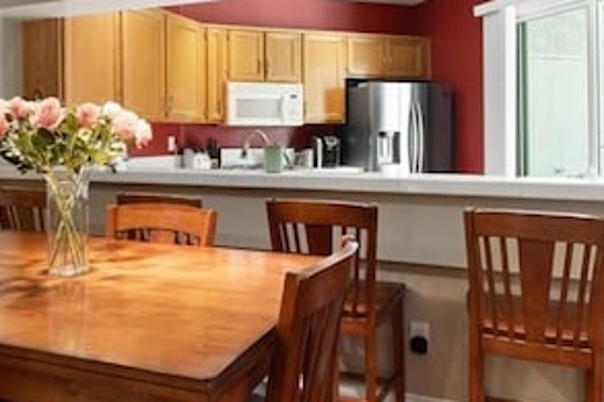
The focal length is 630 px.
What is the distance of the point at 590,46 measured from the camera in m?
4.06

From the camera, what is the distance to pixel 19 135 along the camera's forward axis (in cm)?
180

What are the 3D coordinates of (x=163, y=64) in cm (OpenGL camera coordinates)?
(-103, 100, -446)

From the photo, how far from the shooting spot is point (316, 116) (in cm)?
581

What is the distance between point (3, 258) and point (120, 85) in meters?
2.15

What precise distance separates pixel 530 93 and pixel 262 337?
434cm

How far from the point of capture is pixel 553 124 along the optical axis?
4751 mm

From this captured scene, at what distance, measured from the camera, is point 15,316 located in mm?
1485

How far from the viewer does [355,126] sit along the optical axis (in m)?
5.83

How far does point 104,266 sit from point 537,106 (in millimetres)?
3994

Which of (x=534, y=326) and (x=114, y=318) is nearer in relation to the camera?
(x=114, y=318)

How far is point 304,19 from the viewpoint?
5.79 m

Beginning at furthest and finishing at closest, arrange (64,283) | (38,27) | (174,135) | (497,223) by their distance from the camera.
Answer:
(174,135)
(38,27)
(497,223)
(64,283)

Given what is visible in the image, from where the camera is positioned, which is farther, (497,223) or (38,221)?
(38,221)

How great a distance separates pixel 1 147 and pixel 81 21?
6.93ft

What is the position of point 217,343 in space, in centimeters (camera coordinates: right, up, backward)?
(-18, -29, -133)

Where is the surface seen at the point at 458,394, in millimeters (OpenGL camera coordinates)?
(667, -834, -2917)

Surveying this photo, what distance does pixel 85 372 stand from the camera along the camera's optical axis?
4.05 feet

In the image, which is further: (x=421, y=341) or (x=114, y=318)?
(x=421, y=341)

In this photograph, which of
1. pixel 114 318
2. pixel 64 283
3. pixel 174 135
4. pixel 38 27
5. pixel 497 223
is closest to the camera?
pixel 114 318

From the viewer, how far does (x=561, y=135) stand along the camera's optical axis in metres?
4.61

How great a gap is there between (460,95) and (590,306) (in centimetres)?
397

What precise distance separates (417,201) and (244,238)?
0.90 m
